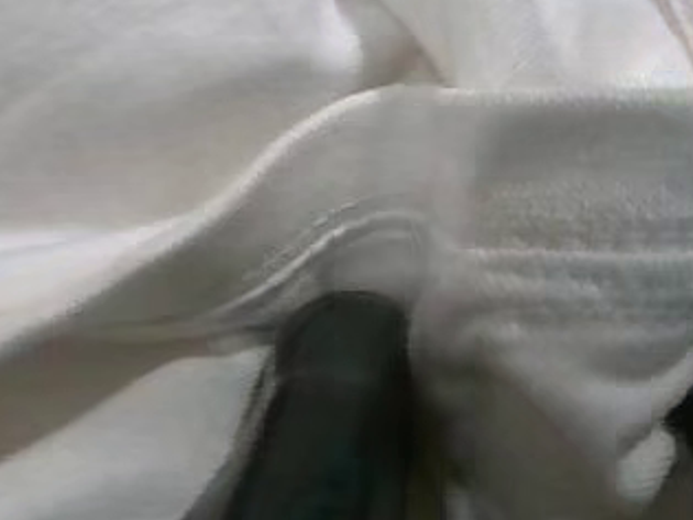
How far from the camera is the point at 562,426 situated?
0.247ft

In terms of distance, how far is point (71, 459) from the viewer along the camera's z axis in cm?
8.4

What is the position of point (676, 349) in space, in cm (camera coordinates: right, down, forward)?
(2.8, 0.8, 7.2)

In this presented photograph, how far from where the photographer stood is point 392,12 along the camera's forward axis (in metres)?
0.09

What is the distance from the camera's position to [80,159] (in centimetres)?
8.5

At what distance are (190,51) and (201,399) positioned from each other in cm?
3.4

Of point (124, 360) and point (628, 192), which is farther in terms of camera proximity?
point (124, 360)

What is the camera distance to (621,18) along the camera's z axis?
0.10 m

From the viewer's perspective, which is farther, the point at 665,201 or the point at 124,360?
the point at 124,360

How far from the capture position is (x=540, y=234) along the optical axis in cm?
7.1

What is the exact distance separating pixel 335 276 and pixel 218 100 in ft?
0.07

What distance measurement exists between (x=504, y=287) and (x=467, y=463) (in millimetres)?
23

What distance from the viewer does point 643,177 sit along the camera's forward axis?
6.7 centimetres

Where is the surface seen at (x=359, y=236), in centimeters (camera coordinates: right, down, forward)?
(0.1, -0.2, 8.7)

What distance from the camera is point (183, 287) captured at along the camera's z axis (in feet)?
0.28

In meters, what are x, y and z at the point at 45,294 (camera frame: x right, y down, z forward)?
(-0.025, 0.003, 0.080)

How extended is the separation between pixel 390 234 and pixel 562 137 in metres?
0.02

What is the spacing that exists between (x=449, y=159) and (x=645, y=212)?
17mm

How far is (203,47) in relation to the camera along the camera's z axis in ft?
0.28
